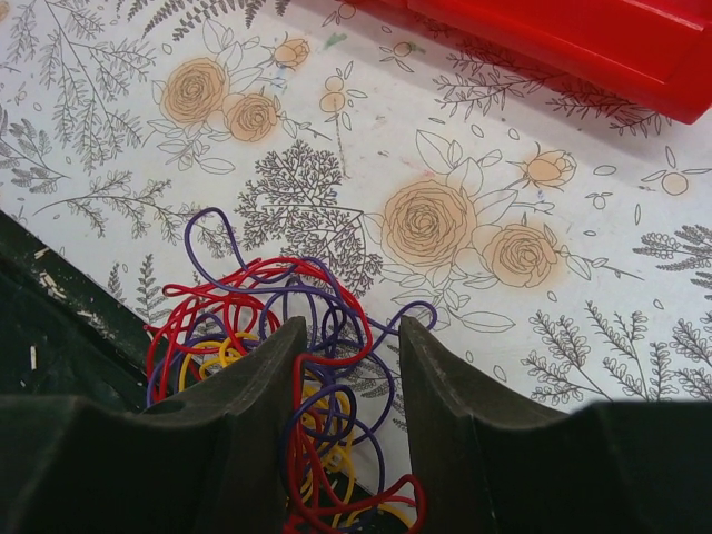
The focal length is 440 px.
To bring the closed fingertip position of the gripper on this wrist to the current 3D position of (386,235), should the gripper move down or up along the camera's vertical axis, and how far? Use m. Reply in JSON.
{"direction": "up", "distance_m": 0.035}

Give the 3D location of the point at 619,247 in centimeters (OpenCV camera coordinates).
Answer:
(10.3, -1.0, 17.0)

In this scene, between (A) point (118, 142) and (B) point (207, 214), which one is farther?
(A) point (118, 142)

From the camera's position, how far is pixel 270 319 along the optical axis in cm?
19.7

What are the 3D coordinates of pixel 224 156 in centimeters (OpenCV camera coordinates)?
(-6.7, -5.9, 22.1)

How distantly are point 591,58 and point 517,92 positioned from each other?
0.04 metres

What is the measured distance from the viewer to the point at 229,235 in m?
0.21

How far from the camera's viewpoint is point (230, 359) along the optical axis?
0.19 metres

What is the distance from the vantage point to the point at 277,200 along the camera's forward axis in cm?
20.9

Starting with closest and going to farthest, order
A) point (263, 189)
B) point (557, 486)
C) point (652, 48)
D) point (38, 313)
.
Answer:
point (557, 486), point (652, 48), point (263, 189), point (38, 313)

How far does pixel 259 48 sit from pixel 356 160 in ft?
0.29

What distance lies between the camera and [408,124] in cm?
20.1

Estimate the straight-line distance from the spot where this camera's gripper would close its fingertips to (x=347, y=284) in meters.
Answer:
0.05

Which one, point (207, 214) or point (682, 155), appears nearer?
point (682, 155)

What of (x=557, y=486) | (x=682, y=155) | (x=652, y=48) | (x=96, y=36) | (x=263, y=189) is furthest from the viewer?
(x=96, y=36)

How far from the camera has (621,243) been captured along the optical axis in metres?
0.17

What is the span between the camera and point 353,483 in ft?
0.57

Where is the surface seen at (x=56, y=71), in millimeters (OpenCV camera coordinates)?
(-182, -121, 261)

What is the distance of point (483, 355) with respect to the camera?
0.571ft

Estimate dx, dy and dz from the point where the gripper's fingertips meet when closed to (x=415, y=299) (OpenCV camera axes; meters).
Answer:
(0.026, -0.007, 0.035)

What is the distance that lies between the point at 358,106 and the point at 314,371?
0.410 feet

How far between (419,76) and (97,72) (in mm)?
190

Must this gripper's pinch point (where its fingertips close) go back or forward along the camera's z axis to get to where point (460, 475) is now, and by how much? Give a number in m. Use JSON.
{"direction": "back", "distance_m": 0.086}

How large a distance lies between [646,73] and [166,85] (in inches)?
8.92

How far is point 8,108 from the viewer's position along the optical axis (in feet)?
0.87

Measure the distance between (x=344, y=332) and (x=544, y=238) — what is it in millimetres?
92

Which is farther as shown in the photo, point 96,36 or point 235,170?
point 96,36
